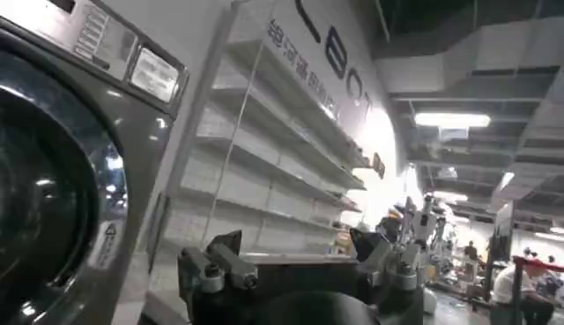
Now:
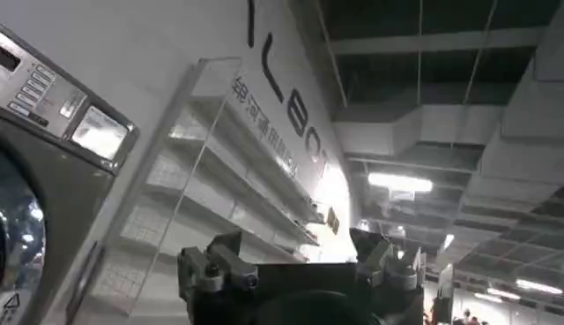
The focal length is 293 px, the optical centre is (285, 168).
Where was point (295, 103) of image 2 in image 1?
[333, 43]
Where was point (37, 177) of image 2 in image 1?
[109, 120]
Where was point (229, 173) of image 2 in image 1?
[273, 121]
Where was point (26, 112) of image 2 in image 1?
[89, 56]
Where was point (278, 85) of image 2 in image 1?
[314, 24]
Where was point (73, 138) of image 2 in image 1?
[132, 81]
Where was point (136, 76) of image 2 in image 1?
[172, 29]
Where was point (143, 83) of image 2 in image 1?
[180, 35]
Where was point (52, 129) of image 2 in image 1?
[113, 72]
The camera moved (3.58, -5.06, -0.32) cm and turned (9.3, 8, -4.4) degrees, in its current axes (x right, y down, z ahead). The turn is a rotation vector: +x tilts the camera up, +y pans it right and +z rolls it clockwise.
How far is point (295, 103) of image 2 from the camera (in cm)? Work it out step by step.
Match in image 1: (333, 43)
Lens distortion: small
With the camera's turn undone = (333, 43) rotated by (-9.3, -8, 4.4) degrees = (297, 100)
Shift in y = 100 - 103 = -3 px, too small to triangulate
Depth by eye ~ 359.4 cm
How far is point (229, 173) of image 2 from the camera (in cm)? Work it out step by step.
Match in image 1: (273, 121)
Lens distortion: small
With the camera's turn undone = (273, 121) rotated by (-9.3, -8, 4.4) degrees = (234, 166)
Shift in y = 166 - 173 = -7 px, too small to triangulate
Depth by eye ~ 217.8 cm
